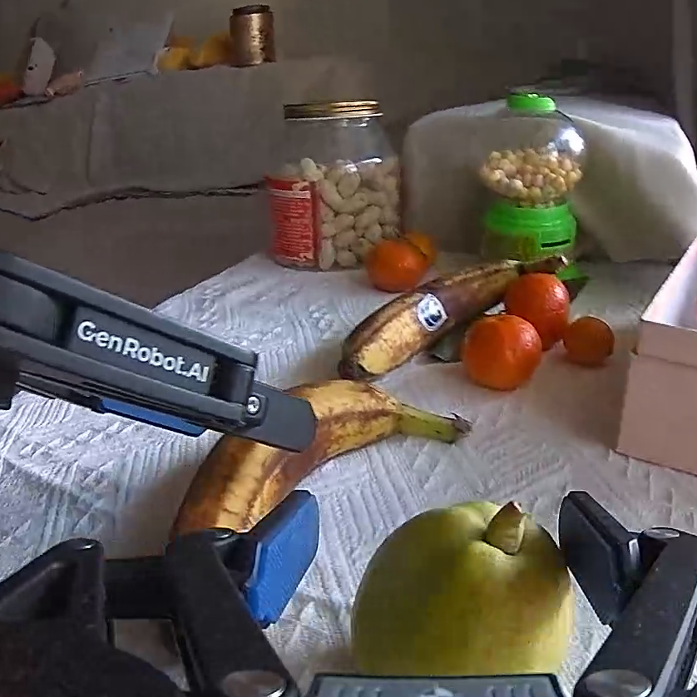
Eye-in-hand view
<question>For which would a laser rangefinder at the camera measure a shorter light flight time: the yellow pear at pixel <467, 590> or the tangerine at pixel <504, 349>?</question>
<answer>the yellow pear</answer>
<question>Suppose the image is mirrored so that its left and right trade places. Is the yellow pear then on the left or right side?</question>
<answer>left</answer>
